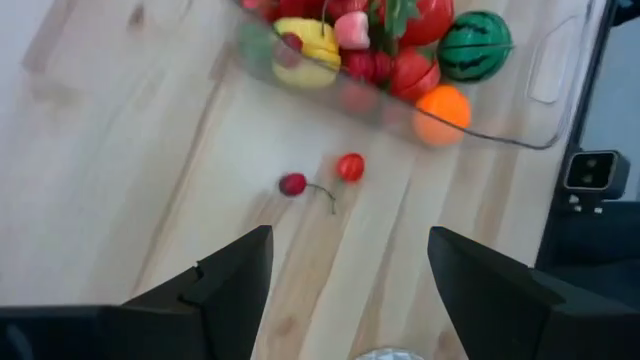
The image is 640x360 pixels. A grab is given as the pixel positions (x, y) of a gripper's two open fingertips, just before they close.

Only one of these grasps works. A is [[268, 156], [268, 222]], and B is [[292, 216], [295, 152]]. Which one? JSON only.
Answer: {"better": "B", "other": "slips"}

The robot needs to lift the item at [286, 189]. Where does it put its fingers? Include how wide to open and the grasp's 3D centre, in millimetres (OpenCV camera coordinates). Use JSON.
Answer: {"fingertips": [[289, 208], [291, 159]], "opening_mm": 40, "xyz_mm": [-27, 1, 269]}

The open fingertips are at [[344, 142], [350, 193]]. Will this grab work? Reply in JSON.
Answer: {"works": true}

